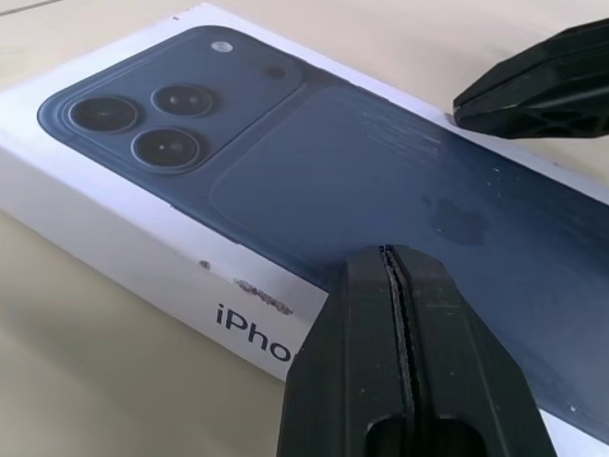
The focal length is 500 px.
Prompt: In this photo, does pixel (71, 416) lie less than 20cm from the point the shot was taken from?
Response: yes

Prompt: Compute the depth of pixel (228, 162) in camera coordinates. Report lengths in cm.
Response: 12.3cm

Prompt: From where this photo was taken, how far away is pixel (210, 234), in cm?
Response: 10.6cm

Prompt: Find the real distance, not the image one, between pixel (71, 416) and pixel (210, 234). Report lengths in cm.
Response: 4.9cm

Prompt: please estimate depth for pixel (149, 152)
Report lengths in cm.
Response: 12.1cm

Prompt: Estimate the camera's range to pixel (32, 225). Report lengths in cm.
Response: 13.3cm

